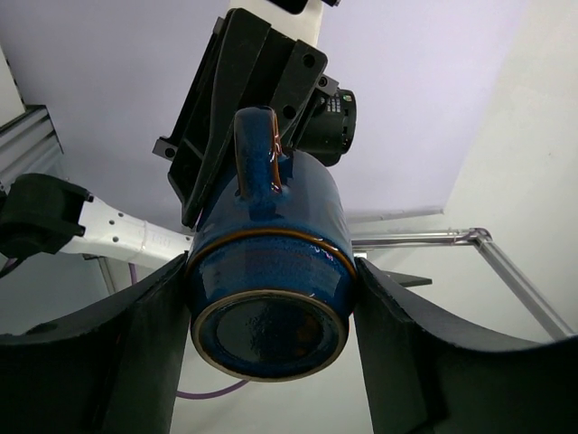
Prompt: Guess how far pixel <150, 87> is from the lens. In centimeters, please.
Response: 61.9 cm.

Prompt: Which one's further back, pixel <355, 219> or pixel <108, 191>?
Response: Pixel <355, 219>.

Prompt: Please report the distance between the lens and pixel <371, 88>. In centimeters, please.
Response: 67.4 cm.

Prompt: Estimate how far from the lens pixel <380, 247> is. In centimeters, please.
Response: 85.1 cm.

